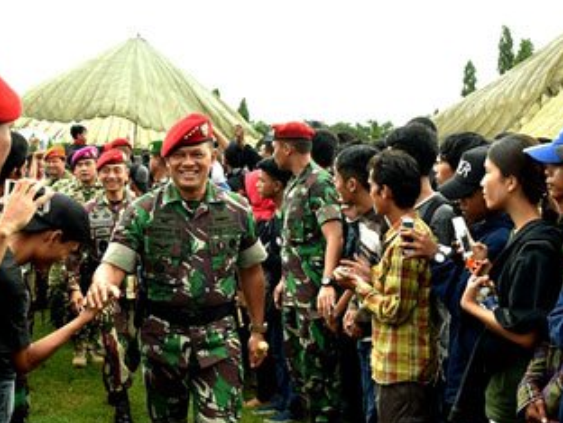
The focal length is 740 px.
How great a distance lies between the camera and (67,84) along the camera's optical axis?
31.6m

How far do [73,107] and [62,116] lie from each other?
29.8 inches

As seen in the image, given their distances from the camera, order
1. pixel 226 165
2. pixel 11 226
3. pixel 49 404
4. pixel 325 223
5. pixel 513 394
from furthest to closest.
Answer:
pixel 226 165 > pixel 49 404 > pixel 325 223 > pixel 513 394 > pixel 11 226

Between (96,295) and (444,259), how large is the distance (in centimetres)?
201

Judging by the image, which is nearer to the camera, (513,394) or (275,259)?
(513,394)

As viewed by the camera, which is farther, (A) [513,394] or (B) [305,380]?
(B) [305,380]

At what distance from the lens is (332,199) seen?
260 inches

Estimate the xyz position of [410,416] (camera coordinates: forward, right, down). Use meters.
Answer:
(4.36, 0.74, 1.19)

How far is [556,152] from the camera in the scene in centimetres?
378

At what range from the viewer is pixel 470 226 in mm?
4823

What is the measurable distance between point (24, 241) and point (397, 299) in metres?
2.16

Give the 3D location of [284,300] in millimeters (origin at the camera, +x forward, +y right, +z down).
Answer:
(7074, 19, 852)

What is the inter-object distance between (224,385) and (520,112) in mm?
10006

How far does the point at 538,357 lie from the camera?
12.3 ft

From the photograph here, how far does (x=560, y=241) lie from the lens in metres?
3.88

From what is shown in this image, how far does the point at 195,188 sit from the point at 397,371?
171 centimetres

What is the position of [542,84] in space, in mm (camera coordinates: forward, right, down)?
(12298, 4174, -2048)

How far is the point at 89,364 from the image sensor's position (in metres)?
9.50

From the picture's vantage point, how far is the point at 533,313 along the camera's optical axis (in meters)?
3.69

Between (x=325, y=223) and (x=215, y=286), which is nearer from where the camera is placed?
(x=215, y=286)

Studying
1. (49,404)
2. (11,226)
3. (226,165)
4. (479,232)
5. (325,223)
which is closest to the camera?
(11,226)

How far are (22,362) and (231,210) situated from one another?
5.69ft

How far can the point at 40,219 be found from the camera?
156 inches
